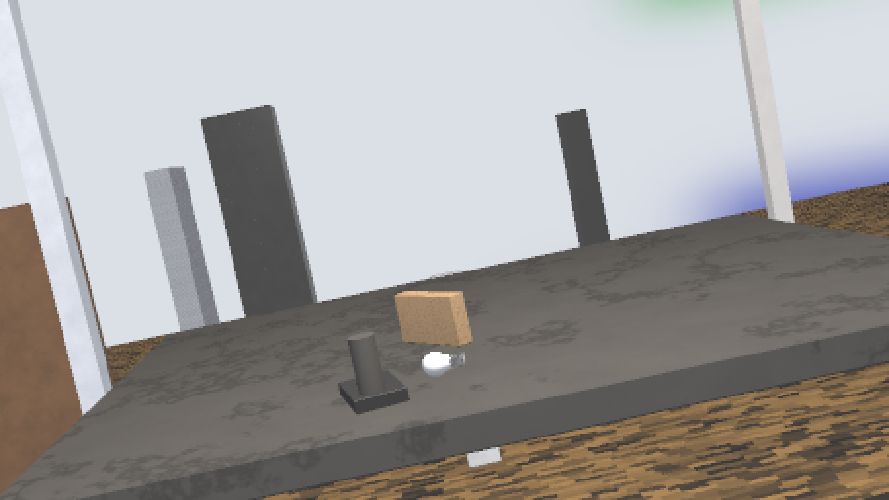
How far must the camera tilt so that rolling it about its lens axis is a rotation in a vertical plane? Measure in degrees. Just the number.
7
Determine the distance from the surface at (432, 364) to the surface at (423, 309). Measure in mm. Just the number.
135
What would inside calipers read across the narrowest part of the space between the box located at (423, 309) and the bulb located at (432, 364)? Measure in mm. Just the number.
82
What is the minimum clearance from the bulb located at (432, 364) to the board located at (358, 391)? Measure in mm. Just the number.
26
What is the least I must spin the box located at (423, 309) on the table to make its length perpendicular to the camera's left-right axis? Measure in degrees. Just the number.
39
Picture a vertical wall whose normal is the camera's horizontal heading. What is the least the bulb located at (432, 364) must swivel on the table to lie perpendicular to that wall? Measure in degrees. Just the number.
84
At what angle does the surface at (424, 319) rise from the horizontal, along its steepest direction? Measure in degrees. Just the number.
90
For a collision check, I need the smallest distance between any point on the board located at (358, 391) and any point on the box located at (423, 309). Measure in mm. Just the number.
100
